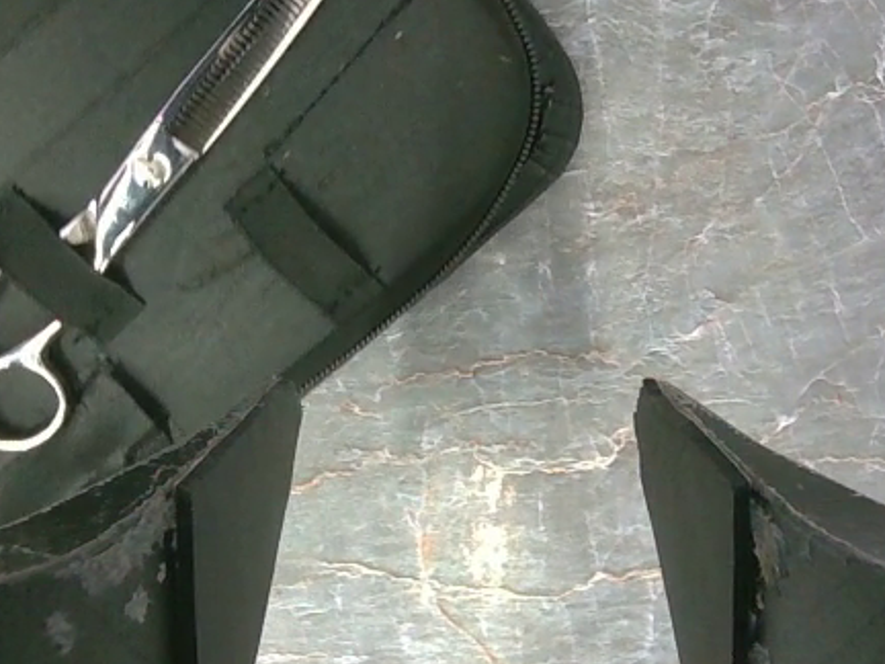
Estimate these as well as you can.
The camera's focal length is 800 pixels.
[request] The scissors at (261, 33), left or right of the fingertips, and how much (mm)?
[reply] The lateral offset of the scissors at (261, 33) from the gripper fingertips is 50 millimeters to the left.
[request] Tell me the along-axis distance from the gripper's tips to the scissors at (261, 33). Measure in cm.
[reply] Counting only the direction the gripper points, the scissors at (261, 33) is ahead of the jaw tips by 9.4 centimeters.
